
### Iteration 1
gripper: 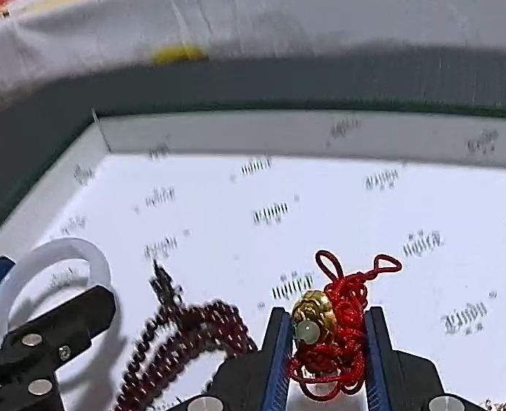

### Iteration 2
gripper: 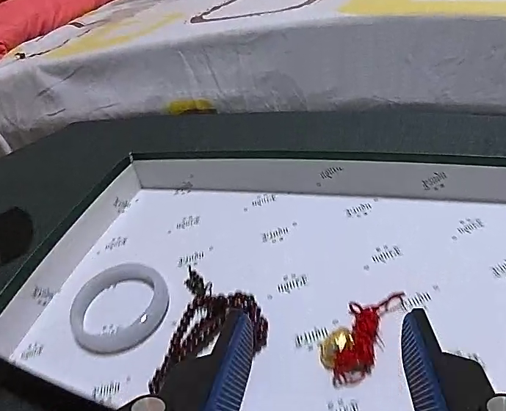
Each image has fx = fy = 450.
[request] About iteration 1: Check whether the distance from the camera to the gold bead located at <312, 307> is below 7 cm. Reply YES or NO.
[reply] NO
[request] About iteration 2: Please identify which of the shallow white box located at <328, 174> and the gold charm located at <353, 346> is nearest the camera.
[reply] The nearer one is the gold charm.
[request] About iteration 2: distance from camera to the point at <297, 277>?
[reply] Somewhere near 27.0 cm.
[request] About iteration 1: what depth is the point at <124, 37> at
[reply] Looks like 53.9 cm.
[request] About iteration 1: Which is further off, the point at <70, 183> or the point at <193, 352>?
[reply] The point at <70, 183> sits farther back.
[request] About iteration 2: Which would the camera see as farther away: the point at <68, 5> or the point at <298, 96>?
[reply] That would be the point at <68, 5>.
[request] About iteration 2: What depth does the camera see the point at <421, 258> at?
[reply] Around 25.6 cm.
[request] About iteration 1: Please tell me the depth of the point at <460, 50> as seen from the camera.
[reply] The point at <460, 50> sits about 36.8 cm away.
